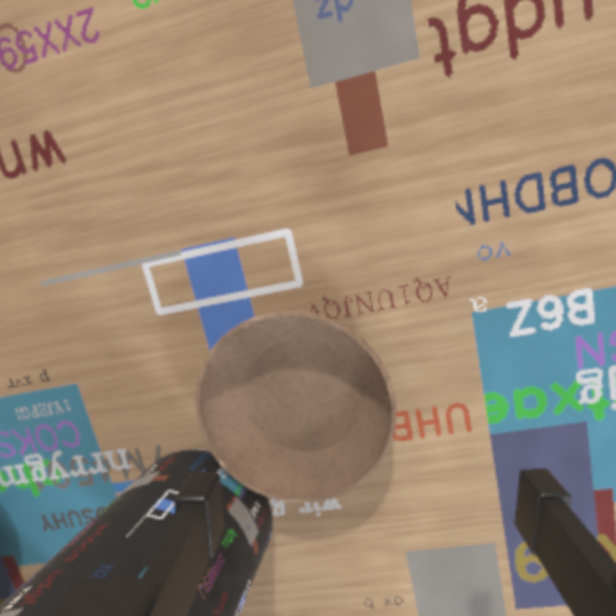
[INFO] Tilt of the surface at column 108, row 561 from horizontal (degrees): 90
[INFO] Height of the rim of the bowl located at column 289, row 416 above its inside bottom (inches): 0.7
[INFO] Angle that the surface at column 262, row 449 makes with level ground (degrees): 32
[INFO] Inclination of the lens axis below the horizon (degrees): 75
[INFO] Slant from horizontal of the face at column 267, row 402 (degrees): 0
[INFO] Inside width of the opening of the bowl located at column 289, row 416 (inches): 3.3
